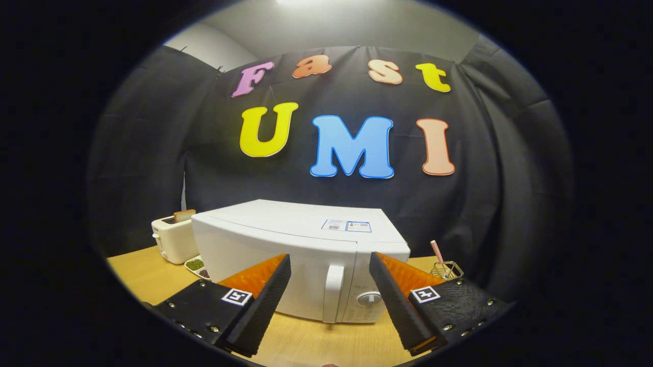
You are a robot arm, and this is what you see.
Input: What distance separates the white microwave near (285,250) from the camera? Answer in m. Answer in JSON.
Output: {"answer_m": 0.202}
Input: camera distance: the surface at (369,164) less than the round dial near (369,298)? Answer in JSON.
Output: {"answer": false}
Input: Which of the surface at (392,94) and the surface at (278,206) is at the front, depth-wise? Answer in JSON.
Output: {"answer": "surface at (278,206)"}
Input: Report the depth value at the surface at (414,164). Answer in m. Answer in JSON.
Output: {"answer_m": 0.616}
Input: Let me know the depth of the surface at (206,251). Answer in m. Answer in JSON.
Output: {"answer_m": 0.233}
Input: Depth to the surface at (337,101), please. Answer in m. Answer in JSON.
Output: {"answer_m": 0.670}
